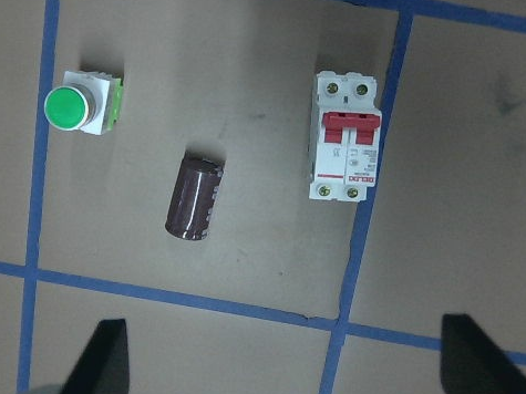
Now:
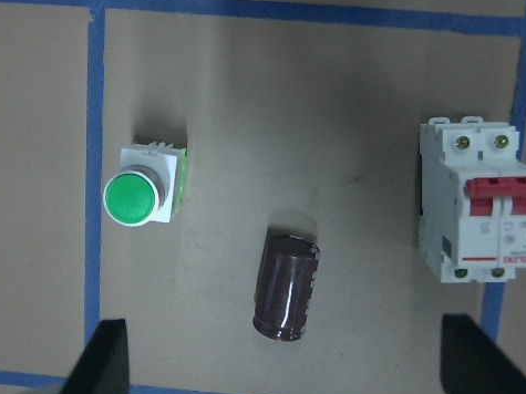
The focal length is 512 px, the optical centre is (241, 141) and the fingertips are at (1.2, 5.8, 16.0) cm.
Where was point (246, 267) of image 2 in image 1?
[165, 183]
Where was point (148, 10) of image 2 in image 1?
out of view
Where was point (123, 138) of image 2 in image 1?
[70, 66]
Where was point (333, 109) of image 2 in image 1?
[246, 57]
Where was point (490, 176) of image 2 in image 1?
[341, 111]
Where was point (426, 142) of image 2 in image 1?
[314, 89]
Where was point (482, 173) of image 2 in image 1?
[338, 109]
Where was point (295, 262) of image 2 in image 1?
[200, 177]
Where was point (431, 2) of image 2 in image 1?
out of view
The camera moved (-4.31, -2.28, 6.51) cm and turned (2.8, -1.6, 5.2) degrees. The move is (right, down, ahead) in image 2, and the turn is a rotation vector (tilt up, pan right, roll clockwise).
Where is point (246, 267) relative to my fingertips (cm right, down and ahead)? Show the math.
Same point in image 1: (165, 183)
Lens distortion: small
Without the rotation = (165, 183) rotated by (-2.8, 1.6, -5.2) degrees = (184, 214)
Parallax in x = 184 - 246 = -62 px
Pixels from centre = 184 - 241 = -57 px
Depth = (focal length * move right - pixels from centre * move ahead) / parallax = (512 * (-4.31) - (-57) * 6.51) / (-62) = (-2206.72 - (-371.07)) / (-62) = -1835.65 / (-62) = 29.6 cm
Right of the camera = (x - centre x) * depth / focal length = (246 - 241) * 29.6 / 512 = 0.3 cm
Down from the camera = (y - centre y) * depth / focal length = (267 - 141) * 29.6 / 512 = 7.3 cm
Offset = (right, down, depth) - fingertips = (0.3, 7.3, 29.6) - (1.2, 5.8, 16.0) = (-0.9, 1.5, 13.6) cm
Between the fingers? no
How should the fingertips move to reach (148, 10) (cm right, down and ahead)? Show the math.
Same point in image 1: out of view, so can't triangulate
Depth by eye ~ 28.3 cm
Right of the camera = (x - centre x) * depth / focal length = (148 - 241) * 28.3 / 512 = -5.1 cm
Down from the camera = (y - centre y) * depth / focal length = (10 - 141) * 28.3 / 512 = -7.2 cm
Offset = (right, down, depth) - fingertips = (-5.1, -7.2, 28.3) - (1.2, 5.8, 16.0) = (-6.3, -13.0, 12.3) cm
Between the fingers? no
